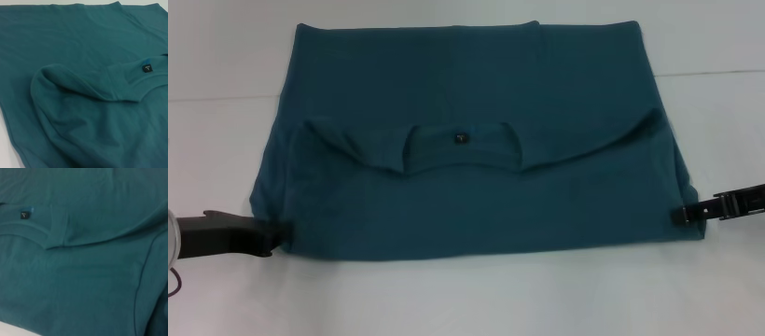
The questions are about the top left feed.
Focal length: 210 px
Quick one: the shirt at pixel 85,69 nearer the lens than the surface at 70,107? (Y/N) N
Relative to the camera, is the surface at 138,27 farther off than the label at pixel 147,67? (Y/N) Y
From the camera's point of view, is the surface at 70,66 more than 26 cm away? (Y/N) Y
